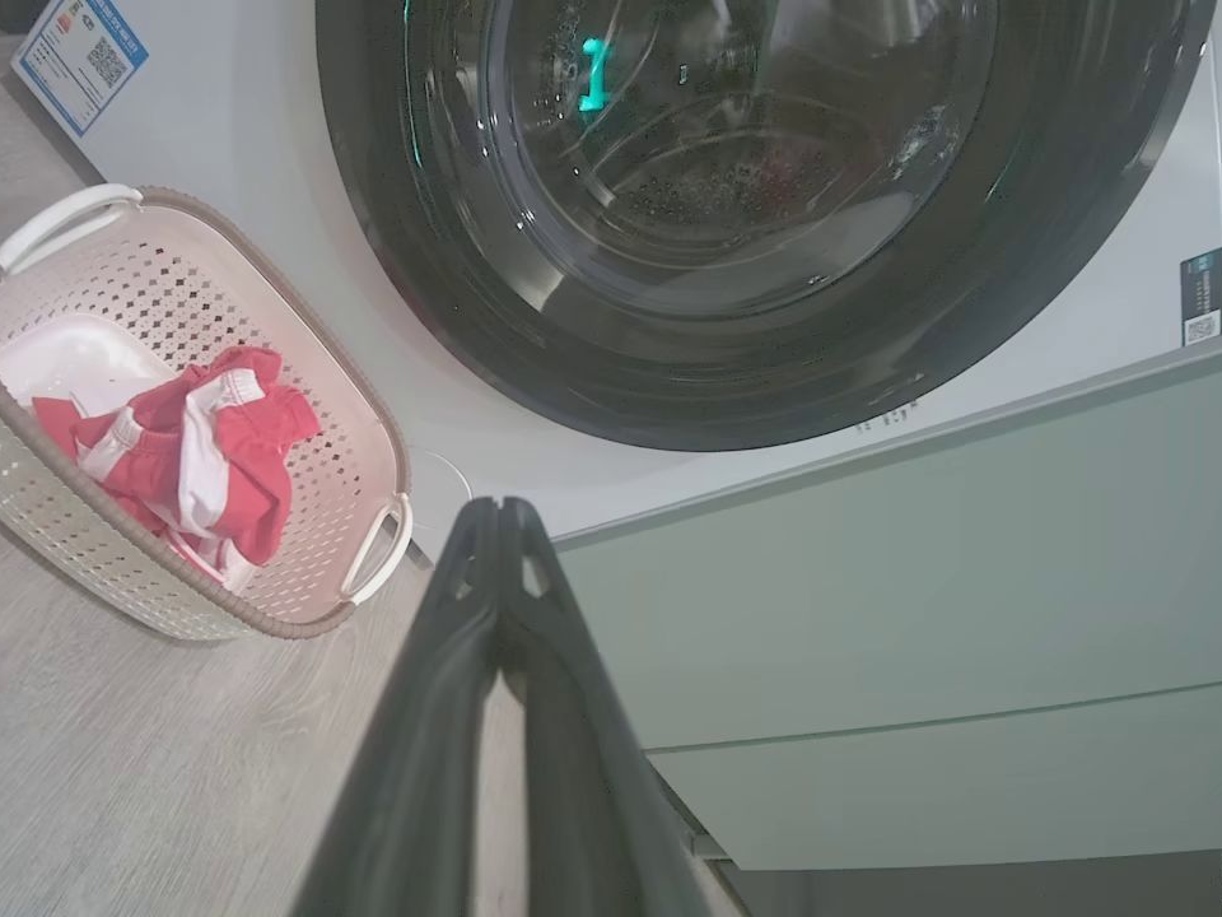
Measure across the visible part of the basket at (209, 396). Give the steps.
Physical size ≈ 26.0 cm
Endpoints: (48, 558), (301, 305)
Size in the image = √((301 - 48)² + (558 - 305)²) = 358 px
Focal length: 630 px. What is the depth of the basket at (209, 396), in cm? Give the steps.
Depth = focal length · physical size / size in the image = 630 · 26.0 / 358 = 45.8 cm
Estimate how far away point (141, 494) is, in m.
0.413
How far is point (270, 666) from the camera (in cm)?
56.5
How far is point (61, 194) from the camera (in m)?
0.525
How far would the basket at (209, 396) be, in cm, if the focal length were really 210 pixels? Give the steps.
Depth = focal length · physical size / size in the image = 210 · 26.0 / 358 = 15.3 cm
